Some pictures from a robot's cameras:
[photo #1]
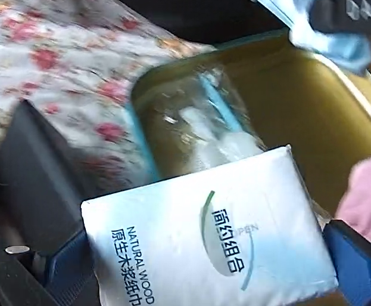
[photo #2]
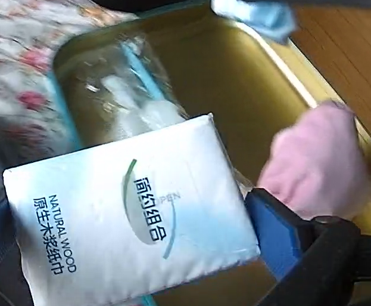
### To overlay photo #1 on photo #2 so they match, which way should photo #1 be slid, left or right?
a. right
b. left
b

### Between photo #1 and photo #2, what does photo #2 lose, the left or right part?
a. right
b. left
b

